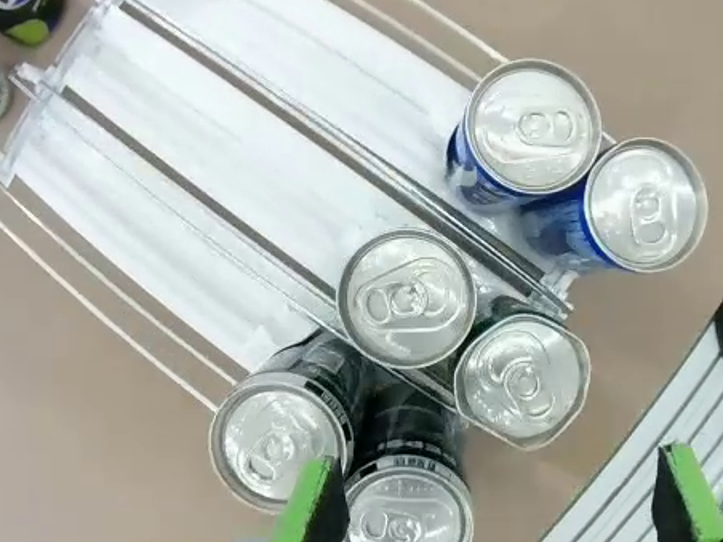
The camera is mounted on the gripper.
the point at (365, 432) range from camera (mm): 255
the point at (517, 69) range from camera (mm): 204
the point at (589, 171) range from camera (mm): 202
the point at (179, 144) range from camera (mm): 352
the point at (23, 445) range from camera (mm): 382
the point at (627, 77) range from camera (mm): 332
